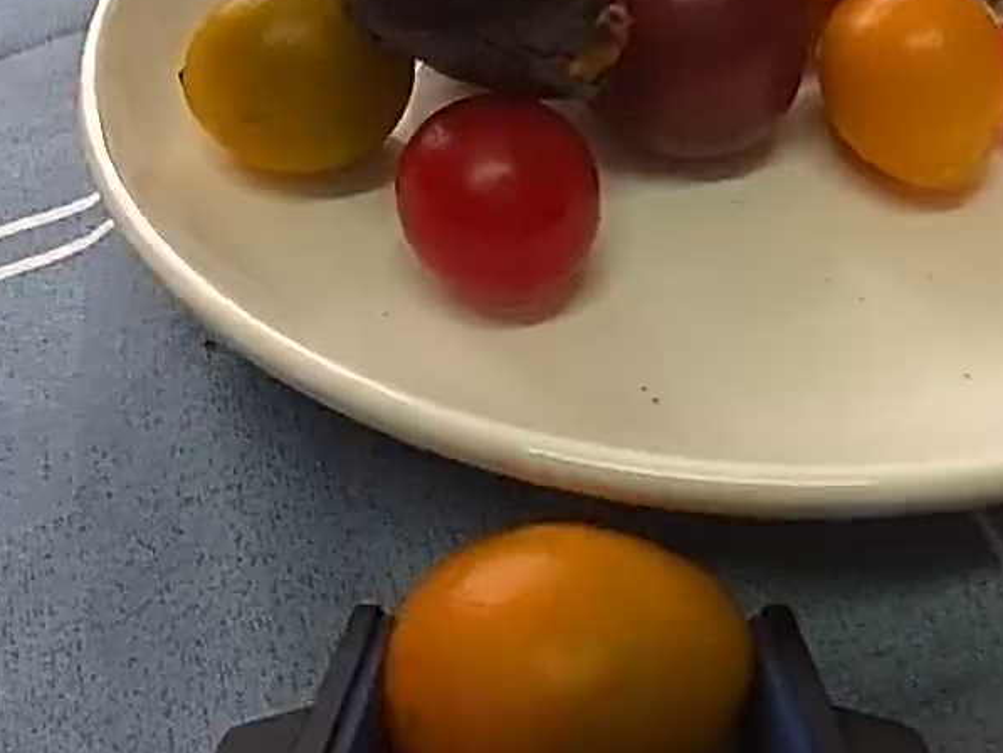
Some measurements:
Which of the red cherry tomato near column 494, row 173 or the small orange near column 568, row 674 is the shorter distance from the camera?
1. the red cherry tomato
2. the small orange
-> 2
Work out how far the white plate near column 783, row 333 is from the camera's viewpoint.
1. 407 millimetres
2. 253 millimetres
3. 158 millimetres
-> 3
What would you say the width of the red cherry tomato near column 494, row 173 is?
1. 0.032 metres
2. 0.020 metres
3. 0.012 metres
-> 1
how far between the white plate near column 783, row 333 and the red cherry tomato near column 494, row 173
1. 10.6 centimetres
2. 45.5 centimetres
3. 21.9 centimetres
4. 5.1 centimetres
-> 4
